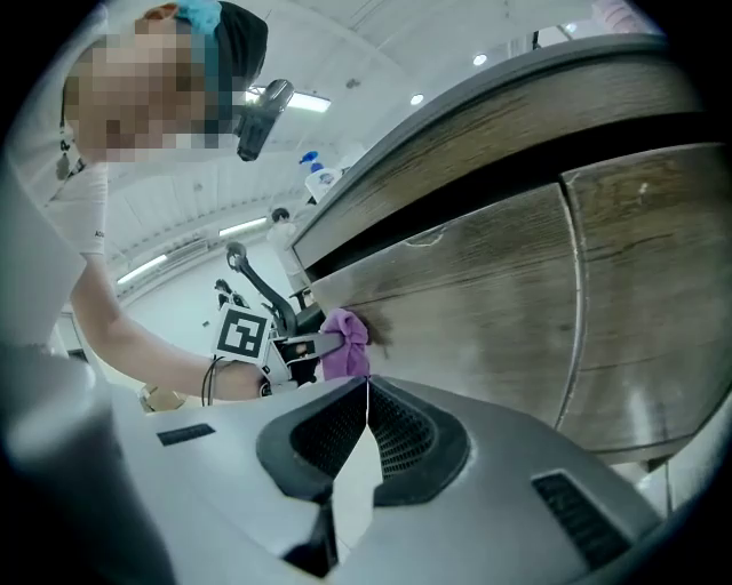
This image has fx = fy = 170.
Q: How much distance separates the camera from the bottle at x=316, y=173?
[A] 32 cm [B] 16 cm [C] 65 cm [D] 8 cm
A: A
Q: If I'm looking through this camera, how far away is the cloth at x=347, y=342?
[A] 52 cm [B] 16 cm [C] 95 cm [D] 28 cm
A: D
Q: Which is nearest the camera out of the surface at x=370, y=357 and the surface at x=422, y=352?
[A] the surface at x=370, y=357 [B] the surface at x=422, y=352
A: B
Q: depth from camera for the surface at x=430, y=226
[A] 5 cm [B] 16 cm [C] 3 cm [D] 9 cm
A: B
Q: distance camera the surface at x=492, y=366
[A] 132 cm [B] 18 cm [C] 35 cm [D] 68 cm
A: B
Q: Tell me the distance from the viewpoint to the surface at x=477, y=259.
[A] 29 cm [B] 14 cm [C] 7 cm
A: B
